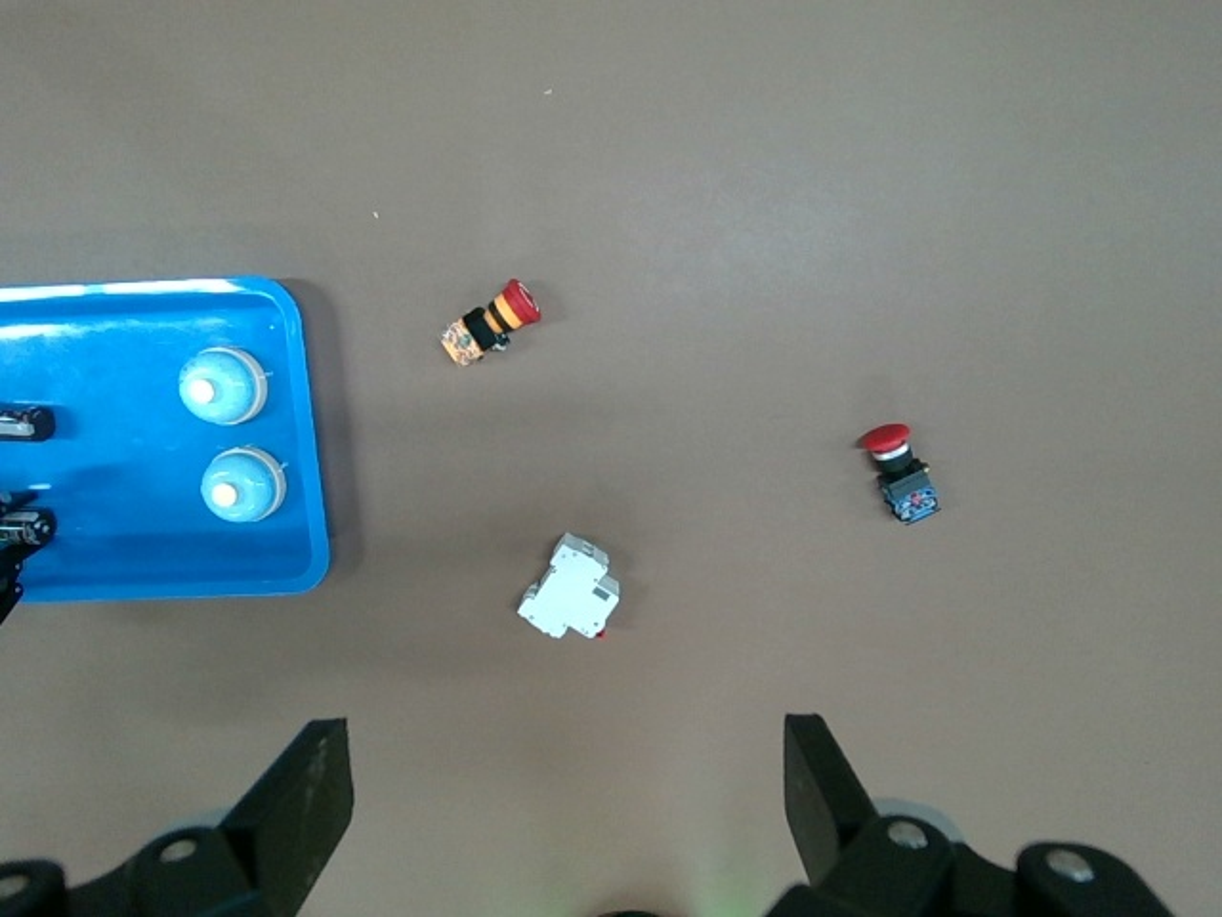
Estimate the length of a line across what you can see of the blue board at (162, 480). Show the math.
True span ≈ 25.9 cm
Edge pixels: (154, 281), (168, 596)
Apparent span = √((168 − 154)² + (596 − 281)²) = 315 px
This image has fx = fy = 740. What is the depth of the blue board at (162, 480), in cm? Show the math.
Distance from the camera = focal length × true span ÷ apparent span = 740 × 25.9 ÷ 315 = 60.8 cm
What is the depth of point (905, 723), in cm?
67.6
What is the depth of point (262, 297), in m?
0.577
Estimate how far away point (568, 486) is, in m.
0.636
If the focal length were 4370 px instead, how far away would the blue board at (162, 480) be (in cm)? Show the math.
Distance from the camera = focal length × true span ÷ apparent span = 4370 × 25.9 ÷ 315 = 359.3 cm
